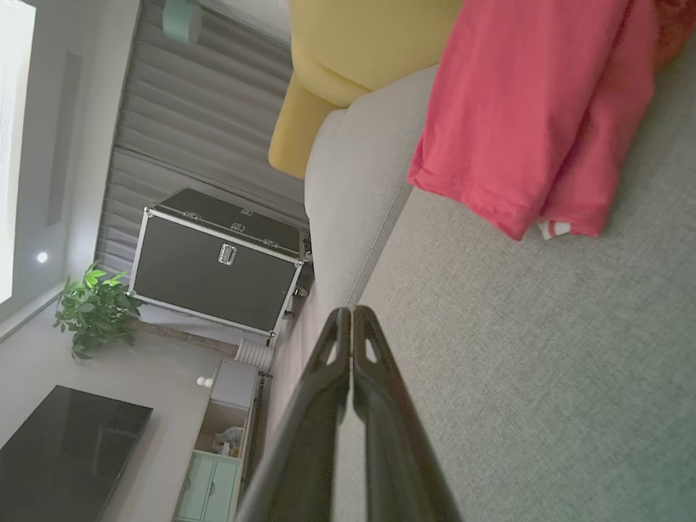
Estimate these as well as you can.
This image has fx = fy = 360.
Looking through the camera, the point at 35,232 is about 10.1 ft away.
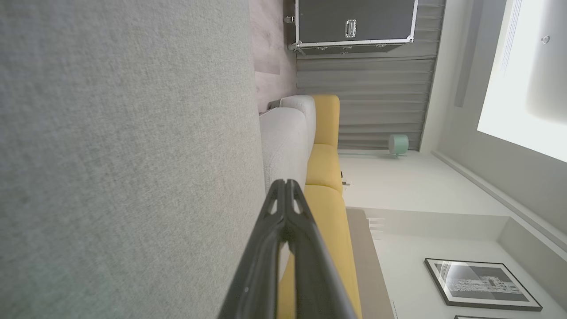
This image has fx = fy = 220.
Looking through the camera, the point at 364,184 is about 8.0 ft away.
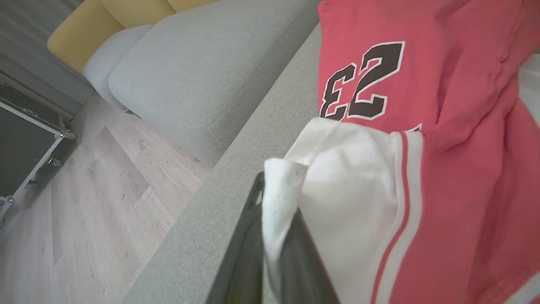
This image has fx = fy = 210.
Looking through the camera, the point at 39,172 is about 6.3 ft away.
